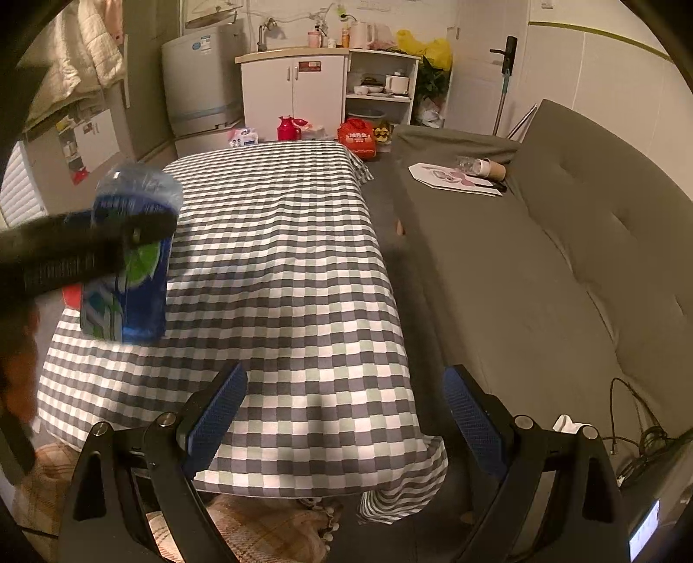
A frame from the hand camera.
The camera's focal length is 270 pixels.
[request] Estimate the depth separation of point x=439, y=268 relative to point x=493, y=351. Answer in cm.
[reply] 15.3 centimeters
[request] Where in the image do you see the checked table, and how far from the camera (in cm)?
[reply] x=282, y=260, 25.0 centimeters
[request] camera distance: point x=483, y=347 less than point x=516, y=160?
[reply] Yes
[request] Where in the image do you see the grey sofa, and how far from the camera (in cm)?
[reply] x=542, y=282, 55.6 centimeters
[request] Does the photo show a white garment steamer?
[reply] No
